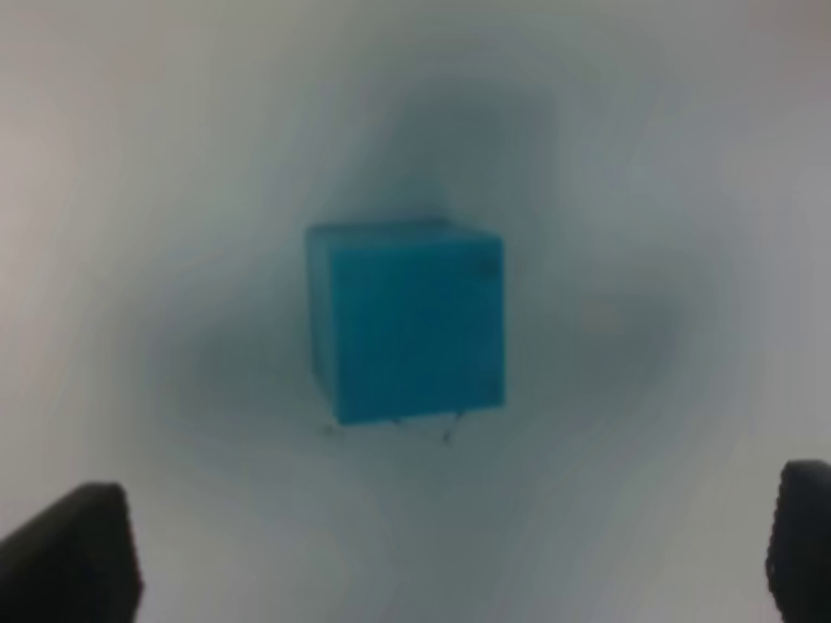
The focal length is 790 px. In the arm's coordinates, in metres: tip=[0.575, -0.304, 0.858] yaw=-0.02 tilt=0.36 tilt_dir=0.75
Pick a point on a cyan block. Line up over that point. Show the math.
Cyan block: at (405, 321)
Where the gripper would land: (355, 414)
Offset right in the image ≈ 0.012 m
Offset up in the image ≈ 0.020 m
Image right, in the arm's axes = (cos(yaw), sin(yaw)) = (cos(-0.02), sin(-0.02)) = (1.000, -0.020)
Image up, in the arm's axes = (-sin(yaw), cos(yaw)) = (0.020, 1.000)
Move = offset right × image right + offset up × image up = 0.012 × (1.000, -0.020) + 0.020 × (0.020, 1.000) = (0.012, 0.020) m
Goal = tip + move = (0.575, -0.304) + (0.012, 0.020) = (0.587, -0.284) m
Length of the move = √(0.012² + 0.020²) = 0.023 m
Lined up before the move (within 0.02 m)? 0.023 ≥ 0.02, so no
